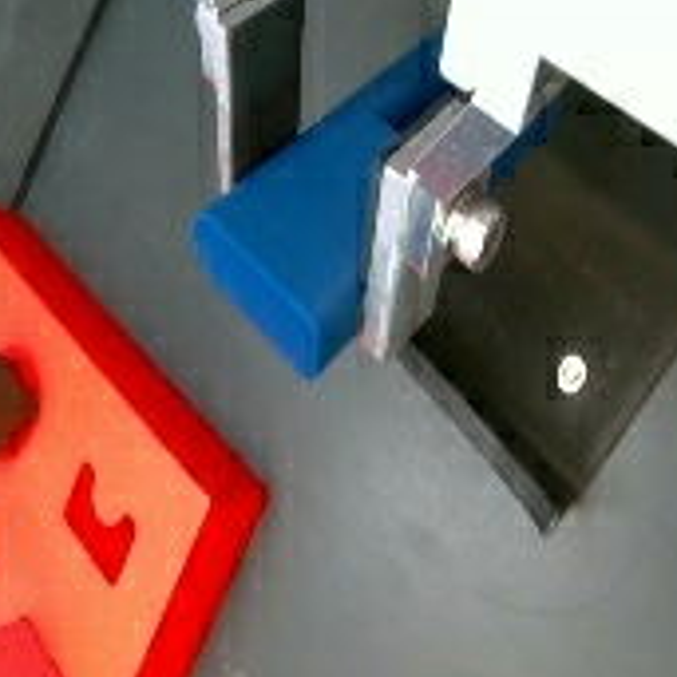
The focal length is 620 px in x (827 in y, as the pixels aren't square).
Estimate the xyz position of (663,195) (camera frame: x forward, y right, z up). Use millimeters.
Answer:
(223, 110, 36)

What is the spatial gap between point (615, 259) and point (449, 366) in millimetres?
67

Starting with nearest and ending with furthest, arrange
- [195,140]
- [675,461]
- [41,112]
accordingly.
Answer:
[675,461], [195,140], [41,112]

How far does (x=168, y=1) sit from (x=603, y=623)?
0.315 metres

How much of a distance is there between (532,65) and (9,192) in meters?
0.368

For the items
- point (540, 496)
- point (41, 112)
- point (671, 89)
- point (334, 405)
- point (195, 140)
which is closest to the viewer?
point (671, 89)

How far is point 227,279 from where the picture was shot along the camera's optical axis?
148mm

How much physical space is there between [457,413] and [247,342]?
13.5 cm

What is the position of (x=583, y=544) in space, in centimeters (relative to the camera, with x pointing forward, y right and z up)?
(24.0, 9.2, -5.8)

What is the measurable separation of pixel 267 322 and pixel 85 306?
0.746 feet

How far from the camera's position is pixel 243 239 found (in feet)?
0.466

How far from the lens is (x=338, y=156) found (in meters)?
0.160

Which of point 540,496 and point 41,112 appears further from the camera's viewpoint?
point 41,112

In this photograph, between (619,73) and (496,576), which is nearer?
(619,73)

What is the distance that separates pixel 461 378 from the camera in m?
0.245

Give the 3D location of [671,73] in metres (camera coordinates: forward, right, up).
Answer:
(0.069, 0.034, 0.021)

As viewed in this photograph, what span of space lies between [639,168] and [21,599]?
0.305 metres

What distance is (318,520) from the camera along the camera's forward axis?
28.4 cm

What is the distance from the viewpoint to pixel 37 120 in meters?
0.369

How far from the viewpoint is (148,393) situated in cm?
29.6

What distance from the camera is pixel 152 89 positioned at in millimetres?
347

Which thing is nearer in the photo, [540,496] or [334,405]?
[540,496]

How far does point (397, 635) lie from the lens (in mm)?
265
